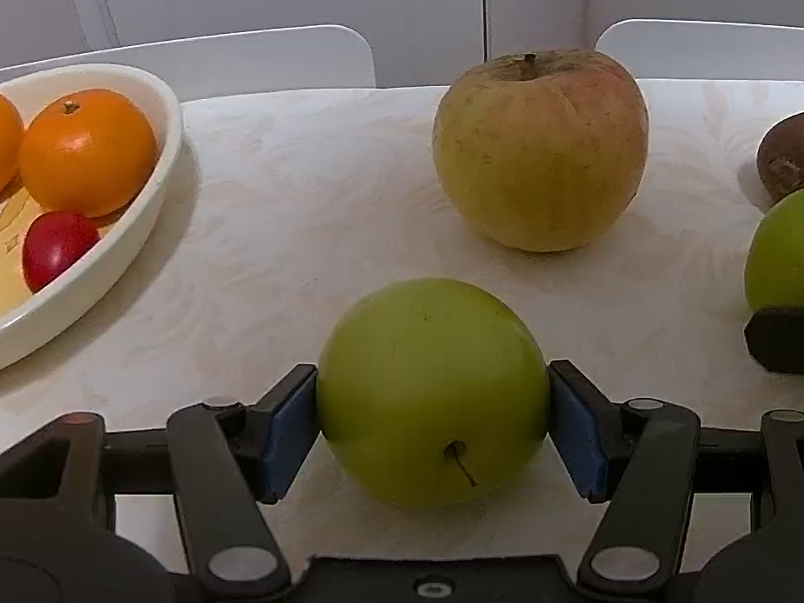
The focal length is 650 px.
Which way should I slide the picture under the crop box to centre the large yellow apple near (x=539, y=149), left or right? left
Would a camera move just long enough to touch the large yellow apple near (x=539, y=149) be too short to touch the green apple near (x=431, y=391)? no
